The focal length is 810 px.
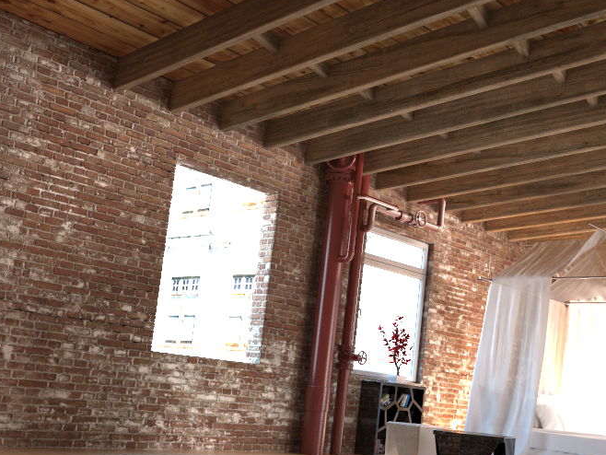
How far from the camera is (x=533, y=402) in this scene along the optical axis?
8.15m

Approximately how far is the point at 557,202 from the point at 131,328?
17.9 feet

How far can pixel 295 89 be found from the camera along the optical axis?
740 centimetres

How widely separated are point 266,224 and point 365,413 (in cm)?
247

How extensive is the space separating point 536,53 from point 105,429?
186 inches

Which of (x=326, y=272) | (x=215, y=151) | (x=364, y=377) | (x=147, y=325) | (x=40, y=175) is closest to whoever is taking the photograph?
(x=40, y=175)

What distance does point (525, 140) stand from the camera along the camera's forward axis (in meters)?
7.68

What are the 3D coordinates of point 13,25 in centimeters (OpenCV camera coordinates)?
(-229, -159, 677)

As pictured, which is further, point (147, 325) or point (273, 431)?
point (273, 431)

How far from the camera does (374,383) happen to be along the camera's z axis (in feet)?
30.0

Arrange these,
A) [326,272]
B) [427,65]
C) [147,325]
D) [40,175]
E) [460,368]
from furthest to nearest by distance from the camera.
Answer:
1. [460,368]
2. [326,272]
3. [147,325]
4. [40,175]
5. [427,65]

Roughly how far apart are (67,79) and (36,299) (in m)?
1.85

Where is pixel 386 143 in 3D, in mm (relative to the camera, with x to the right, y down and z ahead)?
(824, -828, 8080)

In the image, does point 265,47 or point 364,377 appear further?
point 364,377

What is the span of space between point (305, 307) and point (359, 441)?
1.74m

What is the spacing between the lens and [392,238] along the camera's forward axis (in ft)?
32.7

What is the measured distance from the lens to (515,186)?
965cm

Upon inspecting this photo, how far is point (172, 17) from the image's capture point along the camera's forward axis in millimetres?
6533

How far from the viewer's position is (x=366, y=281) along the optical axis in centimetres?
960

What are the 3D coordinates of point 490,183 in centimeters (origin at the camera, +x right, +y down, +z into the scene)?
(213, -50, 920)

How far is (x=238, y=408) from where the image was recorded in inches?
316

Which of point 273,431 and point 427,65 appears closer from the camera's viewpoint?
point 427,65

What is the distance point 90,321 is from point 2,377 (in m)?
0.86
